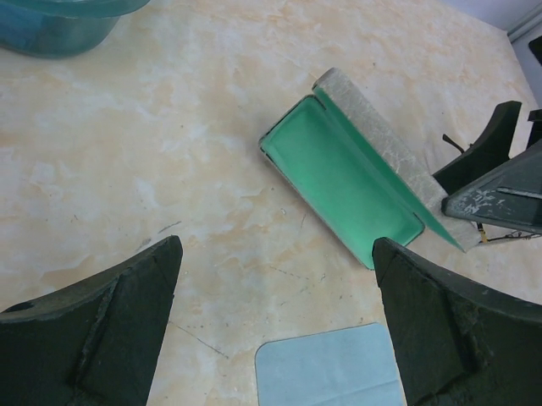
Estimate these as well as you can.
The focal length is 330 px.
Q1. For the next grasp on the light blue cloth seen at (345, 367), shift left or shift right?
A1. right

Q2. Camera distance of the light blue cloth?
A2. roughly 0.277 m

